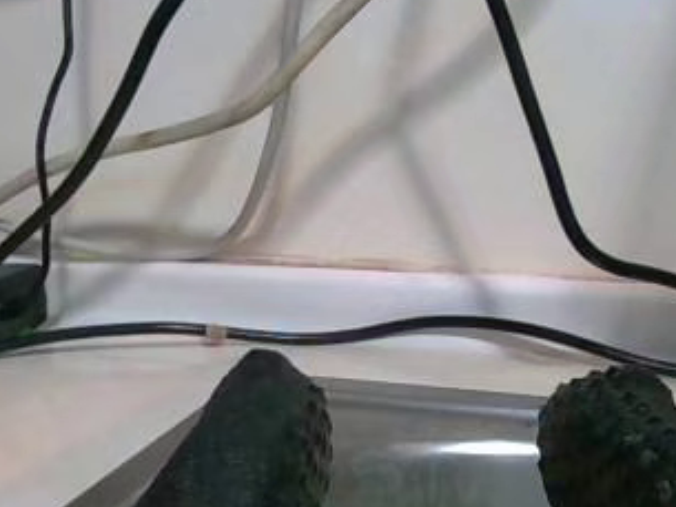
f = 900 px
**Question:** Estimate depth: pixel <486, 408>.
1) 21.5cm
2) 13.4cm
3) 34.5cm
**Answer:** 3

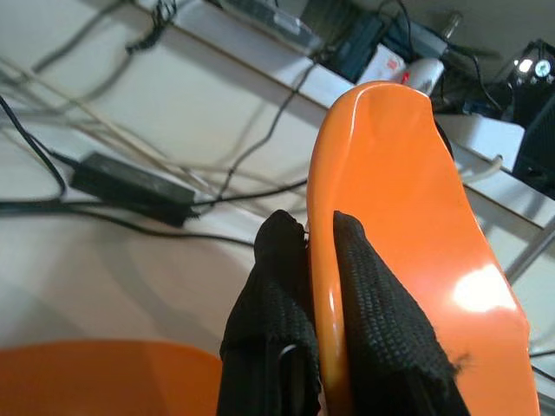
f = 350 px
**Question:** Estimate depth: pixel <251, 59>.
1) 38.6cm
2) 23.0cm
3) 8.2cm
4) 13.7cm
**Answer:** 1

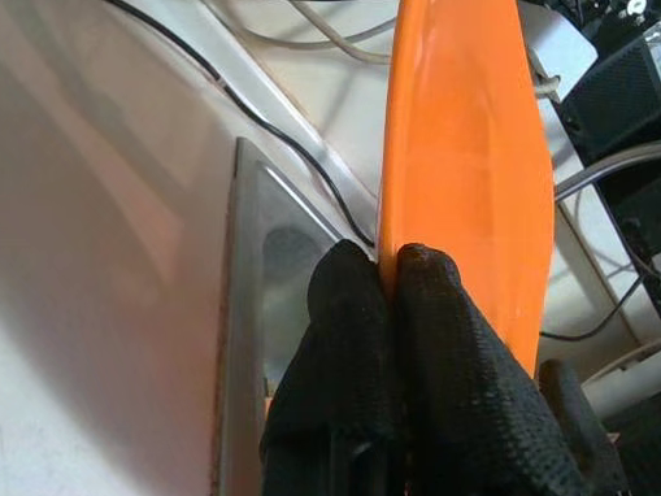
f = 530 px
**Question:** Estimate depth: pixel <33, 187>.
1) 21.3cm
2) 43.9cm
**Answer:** 1

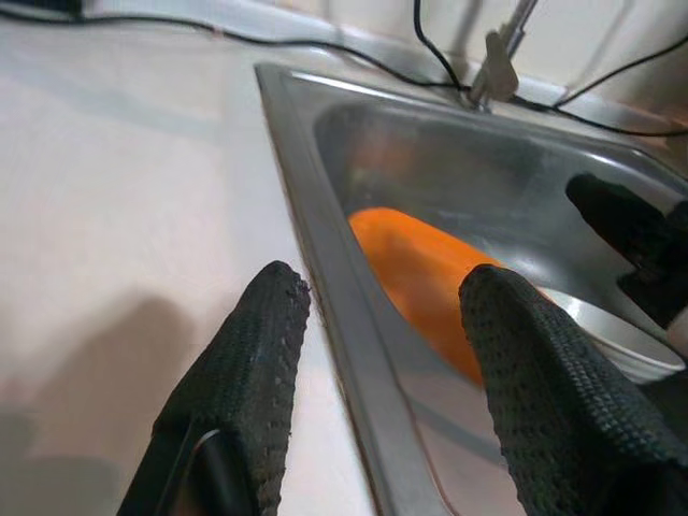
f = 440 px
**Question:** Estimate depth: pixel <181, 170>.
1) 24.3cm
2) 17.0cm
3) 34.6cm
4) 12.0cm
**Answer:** 1

